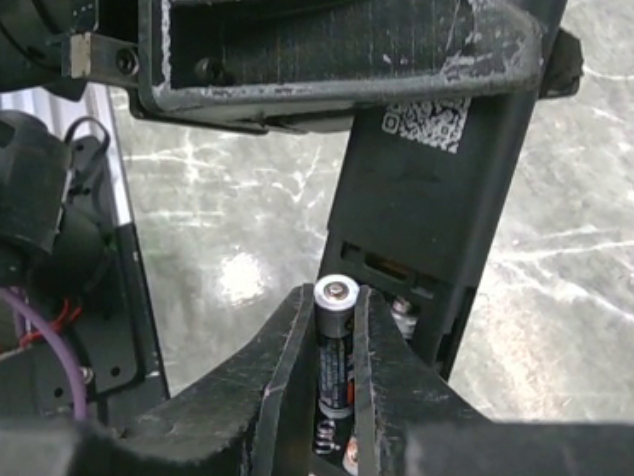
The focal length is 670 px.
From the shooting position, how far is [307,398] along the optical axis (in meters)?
0.092

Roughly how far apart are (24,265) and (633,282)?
359 millimetres

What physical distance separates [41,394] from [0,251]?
128 mm

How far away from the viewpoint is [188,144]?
0.514m

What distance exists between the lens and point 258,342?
11.1 centimetres

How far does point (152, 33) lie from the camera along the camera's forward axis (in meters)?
0.151

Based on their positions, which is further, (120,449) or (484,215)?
(484,215)

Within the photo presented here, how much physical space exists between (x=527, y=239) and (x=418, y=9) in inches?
12.59

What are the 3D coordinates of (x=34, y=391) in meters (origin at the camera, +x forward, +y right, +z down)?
(0.456, -0.186, 0.101)

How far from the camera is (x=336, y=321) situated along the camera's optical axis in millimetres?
133

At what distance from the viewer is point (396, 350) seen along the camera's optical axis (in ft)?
0.346

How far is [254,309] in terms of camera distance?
0.451m

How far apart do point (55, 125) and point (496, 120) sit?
482mm

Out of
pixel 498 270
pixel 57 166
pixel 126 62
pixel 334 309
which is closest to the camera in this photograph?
pixel 334 309

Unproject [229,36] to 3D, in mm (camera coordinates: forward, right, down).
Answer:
(157, -20, -47)

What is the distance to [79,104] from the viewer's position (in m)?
0.548

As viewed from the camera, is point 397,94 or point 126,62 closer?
point 397,94

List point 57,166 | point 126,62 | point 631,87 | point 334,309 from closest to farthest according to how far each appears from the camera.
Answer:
point 334,309
point 126,62
point 57,166
point 631,87

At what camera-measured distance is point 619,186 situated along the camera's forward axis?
42.7 cm

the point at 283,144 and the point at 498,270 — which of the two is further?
the point at 283,144

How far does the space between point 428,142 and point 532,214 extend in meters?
0.314

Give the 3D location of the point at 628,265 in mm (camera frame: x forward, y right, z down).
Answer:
(407, 194, 17)

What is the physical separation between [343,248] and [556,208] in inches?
12.29
